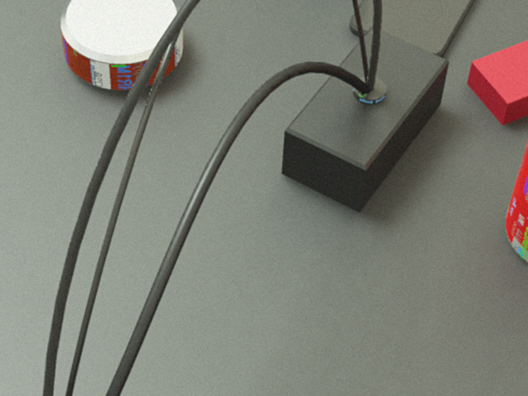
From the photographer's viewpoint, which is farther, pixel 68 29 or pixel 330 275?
pixel 68 29

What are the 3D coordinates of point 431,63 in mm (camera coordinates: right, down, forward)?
(113, -90, 924)

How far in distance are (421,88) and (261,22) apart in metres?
0.157

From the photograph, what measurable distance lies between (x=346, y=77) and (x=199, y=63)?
15.4cm

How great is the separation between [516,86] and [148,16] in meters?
0.260

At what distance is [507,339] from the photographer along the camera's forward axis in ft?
2.772

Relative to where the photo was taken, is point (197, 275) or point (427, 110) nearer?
point (197, 275)

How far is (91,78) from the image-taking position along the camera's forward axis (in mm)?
955

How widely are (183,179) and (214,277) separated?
0.083 metres

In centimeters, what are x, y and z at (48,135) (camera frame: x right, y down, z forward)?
(-14.7, -4.2, 93.5)

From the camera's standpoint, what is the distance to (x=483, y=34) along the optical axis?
3.319ft

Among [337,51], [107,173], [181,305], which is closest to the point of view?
[181,305]

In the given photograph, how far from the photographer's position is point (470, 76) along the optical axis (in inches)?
38.20

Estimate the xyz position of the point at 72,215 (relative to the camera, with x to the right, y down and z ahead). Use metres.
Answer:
(-0.125, 0.012, 0.893)

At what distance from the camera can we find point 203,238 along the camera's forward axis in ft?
2.903

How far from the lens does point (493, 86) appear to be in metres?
0.947

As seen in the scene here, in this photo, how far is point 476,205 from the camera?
0.910 metres

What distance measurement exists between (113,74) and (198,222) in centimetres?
12.9

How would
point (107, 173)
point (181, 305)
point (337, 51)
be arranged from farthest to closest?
1. point (337, 51)
2. point (107, 173)
3. point (181, 305)

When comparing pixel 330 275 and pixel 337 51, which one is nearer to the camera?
pixel 330 275

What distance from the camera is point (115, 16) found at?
3.147 feet

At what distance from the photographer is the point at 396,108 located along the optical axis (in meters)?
0.898

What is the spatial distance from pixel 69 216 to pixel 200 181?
19.0 centimetres
